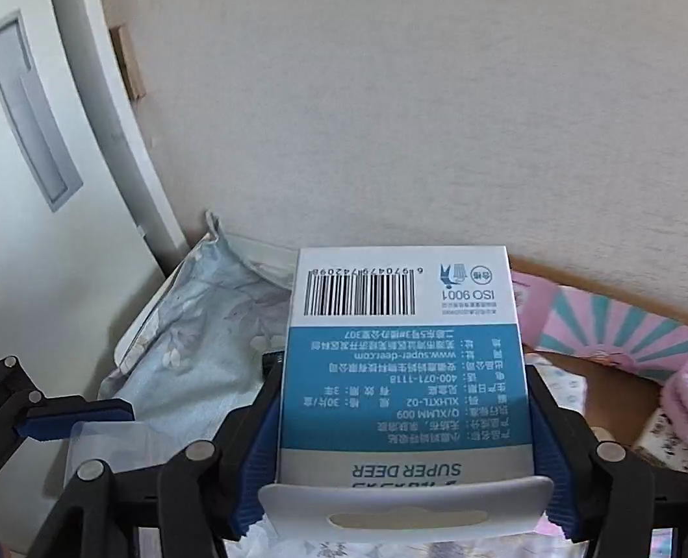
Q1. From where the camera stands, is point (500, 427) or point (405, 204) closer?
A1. point (500, 427)

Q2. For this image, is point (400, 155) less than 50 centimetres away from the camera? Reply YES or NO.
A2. YES

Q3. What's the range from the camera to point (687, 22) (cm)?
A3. 11.7 centimetres

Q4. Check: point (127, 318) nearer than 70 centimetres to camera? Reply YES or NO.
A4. YES

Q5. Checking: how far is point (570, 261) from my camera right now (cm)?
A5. 26.0 centimetres

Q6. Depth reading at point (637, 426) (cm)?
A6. 27.4 centimetres

